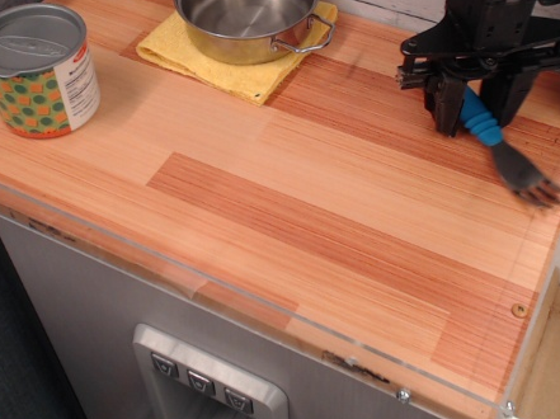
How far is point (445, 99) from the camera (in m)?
0.437
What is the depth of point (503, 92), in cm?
45.8
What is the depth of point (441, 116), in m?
0.450
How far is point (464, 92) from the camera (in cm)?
43.6
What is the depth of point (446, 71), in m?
0.429
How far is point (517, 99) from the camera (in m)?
0.453
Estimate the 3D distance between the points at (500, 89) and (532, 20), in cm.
4.5
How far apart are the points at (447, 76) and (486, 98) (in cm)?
6.5
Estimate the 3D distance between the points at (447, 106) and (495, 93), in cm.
4.4
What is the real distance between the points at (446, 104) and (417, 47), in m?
0.041
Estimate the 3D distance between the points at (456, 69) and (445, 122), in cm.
3.7
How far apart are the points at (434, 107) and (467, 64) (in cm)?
4.2
